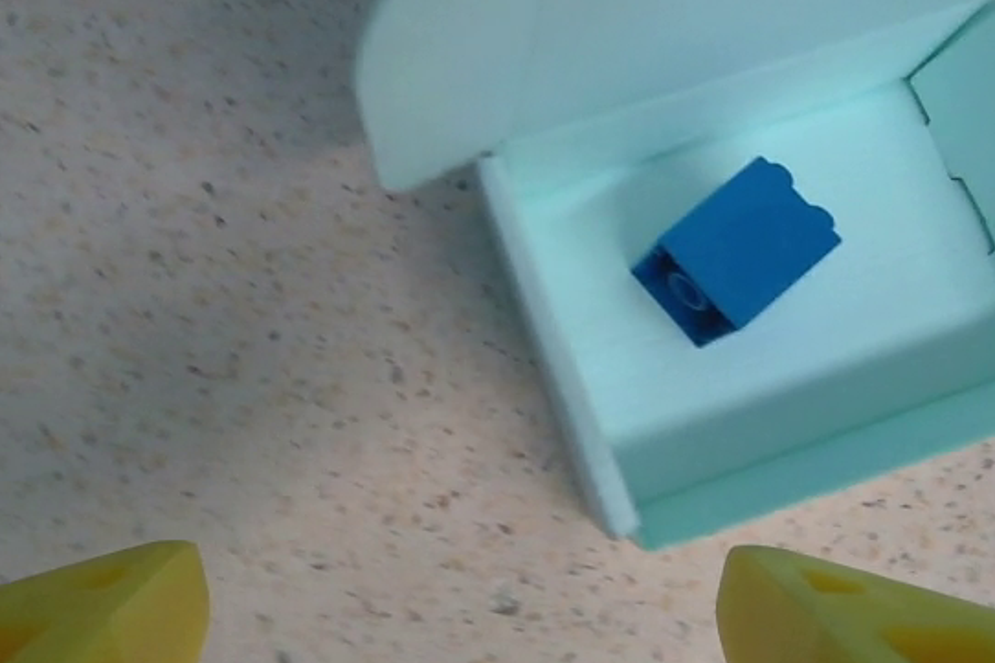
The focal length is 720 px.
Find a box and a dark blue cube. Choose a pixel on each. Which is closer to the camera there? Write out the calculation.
Box: pixel (608, 43), depth ≈ 14.9 cm
Dark blue cube: pixel (742, 247), depth ≈ 18.6 cm
Compare the depths: 14.9 < 18.6
Closer to the camera: box
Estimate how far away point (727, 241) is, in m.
0.186
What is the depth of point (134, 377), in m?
0.213
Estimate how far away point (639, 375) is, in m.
0.214
